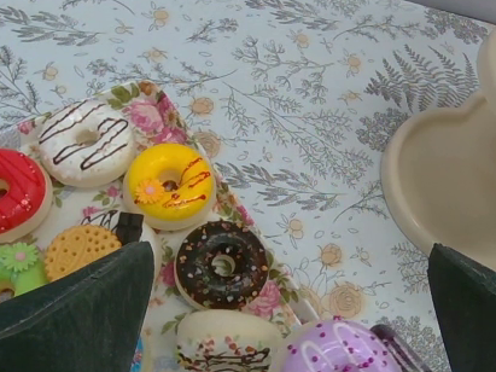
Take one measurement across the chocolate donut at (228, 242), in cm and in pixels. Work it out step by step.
Actual size ≈ 6.5 cm
Edge pixels: (175, 265), (267, 265)
Apparent size = 267 - 175 = 92 px
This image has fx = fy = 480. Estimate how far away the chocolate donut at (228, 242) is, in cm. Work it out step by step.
Distance = focal length · actual size / apparent size = 480 · 6.5 / 92 = 33.9 cm
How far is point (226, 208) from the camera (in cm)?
37.9
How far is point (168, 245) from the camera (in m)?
0.36
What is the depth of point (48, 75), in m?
0.40
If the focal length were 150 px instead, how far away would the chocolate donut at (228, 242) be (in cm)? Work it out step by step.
Distance = focal length · actual size / apparent size = 150 · 6.5 / 92 = 10.6 cm
